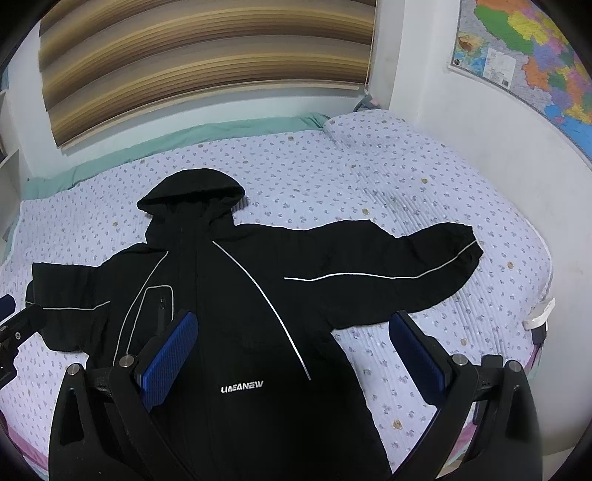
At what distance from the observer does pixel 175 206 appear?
57.3 centimetres

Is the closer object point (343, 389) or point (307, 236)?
point (343, 389)

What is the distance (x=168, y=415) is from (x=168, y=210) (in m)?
0.513

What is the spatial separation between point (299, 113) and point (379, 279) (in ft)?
2.616

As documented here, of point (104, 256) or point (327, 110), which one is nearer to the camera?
point (104, 256)

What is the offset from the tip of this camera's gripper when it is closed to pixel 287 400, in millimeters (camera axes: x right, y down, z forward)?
(-13, 225, 192)

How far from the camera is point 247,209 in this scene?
61.8 cm

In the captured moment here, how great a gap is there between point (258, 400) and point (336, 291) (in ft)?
0.851

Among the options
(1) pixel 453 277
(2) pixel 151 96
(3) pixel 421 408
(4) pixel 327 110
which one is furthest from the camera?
(4) pixel 327 110

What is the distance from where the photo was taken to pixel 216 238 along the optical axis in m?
0.530

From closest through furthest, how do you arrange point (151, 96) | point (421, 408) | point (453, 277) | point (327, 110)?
point (421, 408) < point (453, 277) < point (151, 96) < point (327, 110)

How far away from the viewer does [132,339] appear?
0.367 m

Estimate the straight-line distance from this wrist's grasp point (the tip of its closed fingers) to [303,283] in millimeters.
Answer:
335

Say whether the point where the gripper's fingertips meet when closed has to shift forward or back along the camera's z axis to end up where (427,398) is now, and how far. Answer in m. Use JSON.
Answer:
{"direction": "back", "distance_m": 0.062}

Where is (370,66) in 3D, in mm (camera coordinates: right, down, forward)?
(332, -789, 707)

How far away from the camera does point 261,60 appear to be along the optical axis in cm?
63.0

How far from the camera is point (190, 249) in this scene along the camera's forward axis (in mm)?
506

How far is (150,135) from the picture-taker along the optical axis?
2.433 feet

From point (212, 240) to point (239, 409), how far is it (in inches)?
15.05

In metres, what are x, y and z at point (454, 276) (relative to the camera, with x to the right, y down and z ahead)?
(0.382, 0.069, 0.437)

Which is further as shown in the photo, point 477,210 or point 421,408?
point 477,210

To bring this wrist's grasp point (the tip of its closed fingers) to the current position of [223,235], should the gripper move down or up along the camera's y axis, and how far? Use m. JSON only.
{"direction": "up", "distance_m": 0.065}

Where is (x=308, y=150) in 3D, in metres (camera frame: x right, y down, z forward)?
(0.050, -0.357, 0.783)

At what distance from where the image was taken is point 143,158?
0.715 meters

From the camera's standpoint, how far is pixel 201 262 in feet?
1.607

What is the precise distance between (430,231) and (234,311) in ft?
1.631

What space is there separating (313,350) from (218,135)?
2.737 ft
